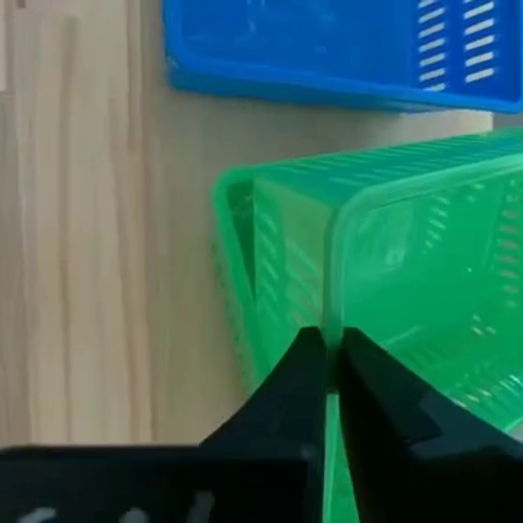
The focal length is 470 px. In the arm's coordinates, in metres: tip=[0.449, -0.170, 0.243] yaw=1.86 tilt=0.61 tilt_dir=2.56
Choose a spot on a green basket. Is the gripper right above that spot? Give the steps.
Green basket: at (453, 244)
Where the gripper would land: (141, 295)
Gap right in the picture ≈ 0.110 m
Gap up in the picture ≈ 0.031 m
Picture right, in the arm's axes = (cos(yaw), sin(yaw)) = (cos(1.86), sin(1.86)) = (-0.285, 0.958)
Picture up, in the arm's axes = (-sin(yaw), cos(yaw)) = (-0.958, -0.285)
Move = gap right × picture right + gap up × picture up = 0.110 × (-0.285, 0.958) + 0.031 × (-0.958, -0.285) = (-0.061, 0.097) m
Goal = tip + move = (0.449, -0.170) + (-0.061, 0.097) = (0.388, -0.073) m
Length of the move = √((-0.061)² + 0.097²) = 0.115 m
Lined up (within 0.02 m)? 0.115 ≥ 0.02, so no
